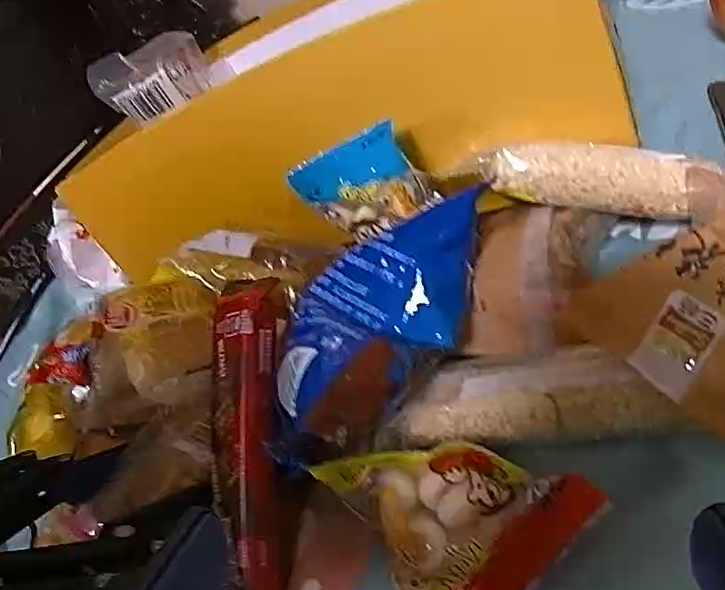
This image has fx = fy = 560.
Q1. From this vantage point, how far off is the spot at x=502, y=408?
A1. 0.162 metres

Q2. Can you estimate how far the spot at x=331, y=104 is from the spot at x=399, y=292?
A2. 0.099 metres

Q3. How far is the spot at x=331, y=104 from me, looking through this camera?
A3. 0.228 metres

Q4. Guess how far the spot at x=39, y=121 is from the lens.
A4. 0.549 metres

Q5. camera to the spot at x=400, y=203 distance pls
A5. 0.216 metres

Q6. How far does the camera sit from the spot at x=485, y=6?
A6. 0.179 metres

